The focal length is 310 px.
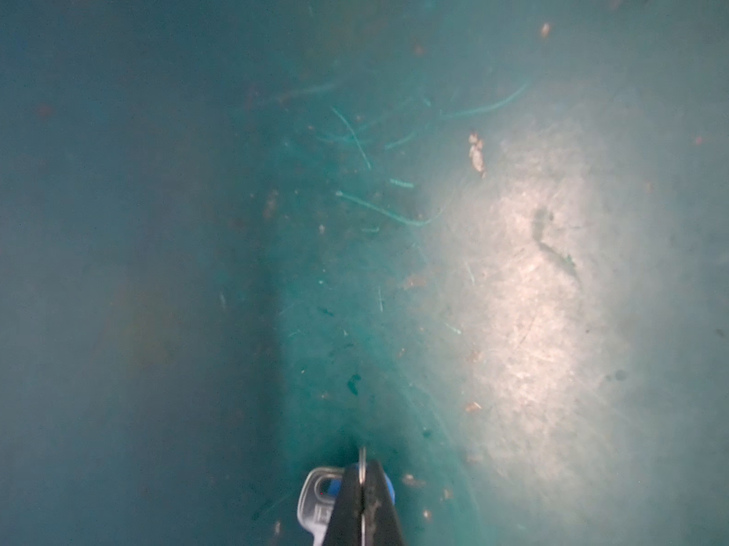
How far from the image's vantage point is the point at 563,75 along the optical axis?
0.11m

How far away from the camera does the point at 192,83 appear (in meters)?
0.12

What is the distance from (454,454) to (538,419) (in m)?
0.03

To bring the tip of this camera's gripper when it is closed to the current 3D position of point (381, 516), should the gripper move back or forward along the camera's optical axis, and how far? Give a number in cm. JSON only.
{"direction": "back", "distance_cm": 2.2}

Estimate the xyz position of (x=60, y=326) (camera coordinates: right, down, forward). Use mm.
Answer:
(-115, 19, 112)

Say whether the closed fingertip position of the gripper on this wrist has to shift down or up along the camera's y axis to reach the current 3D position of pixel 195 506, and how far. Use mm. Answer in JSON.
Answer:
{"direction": "down", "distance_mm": 18}

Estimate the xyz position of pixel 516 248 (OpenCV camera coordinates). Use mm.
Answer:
(49, -7, 101)

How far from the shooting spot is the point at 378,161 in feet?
0.35

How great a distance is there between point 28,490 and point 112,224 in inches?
3.96

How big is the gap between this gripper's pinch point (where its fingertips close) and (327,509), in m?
0.02

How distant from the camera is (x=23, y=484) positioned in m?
0.11

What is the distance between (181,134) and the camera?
0.12 metres

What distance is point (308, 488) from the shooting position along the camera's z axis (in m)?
0.10

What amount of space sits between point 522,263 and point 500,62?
6.2 cm

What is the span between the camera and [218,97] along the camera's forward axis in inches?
4.52

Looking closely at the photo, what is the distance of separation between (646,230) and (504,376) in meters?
0.06

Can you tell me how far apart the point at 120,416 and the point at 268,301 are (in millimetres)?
69

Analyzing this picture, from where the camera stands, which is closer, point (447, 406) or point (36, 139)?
point (447, 406)

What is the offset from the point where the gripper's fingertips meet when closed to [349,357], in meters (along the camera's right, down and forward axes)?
(-0.003, -0.032, 0.014)

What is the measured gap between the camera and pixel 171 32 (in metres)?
0.12

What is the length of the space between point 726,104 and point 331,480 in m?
0.17

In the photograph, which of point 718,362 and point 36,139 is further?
point 36,139

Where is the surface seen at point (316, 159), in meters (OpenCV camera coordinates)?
(-0.017, -0.036, 0.110)

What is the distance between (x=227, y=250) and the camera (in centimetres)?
10.9
